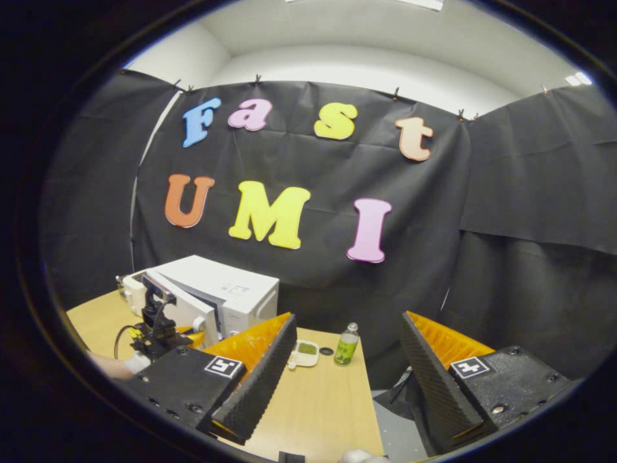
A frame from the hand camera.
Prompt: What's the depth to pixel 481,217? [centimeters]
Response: 65.2 cm

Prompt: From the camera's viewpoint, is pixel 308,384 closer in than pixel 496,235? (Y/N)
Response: Y

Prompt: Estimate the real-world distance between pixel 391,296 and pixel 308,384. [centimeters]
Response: 60.8 cm

